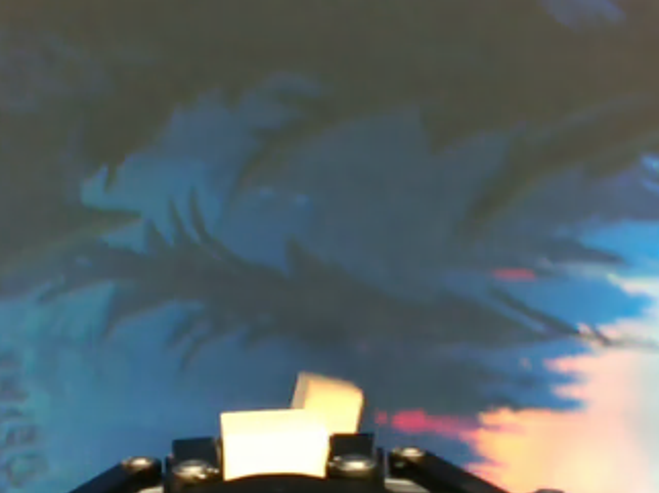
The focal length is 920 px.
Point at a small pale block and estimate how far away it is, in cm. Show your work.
Location: (328, 395)
Edges: (295, 396), (361, 412)
Size in the image = sqrt((361 - 295)^2 + (412 - 396)^2) = 68 px
Physical size ≈ 2.3 cm
Depth = focal length * physical size / size in the image = 920 * 2.3 / 68 = 31.1 cm
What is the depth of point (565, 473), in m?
0.35
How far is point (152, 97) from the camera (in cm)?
32.4
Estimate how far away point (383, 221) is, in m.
0.34
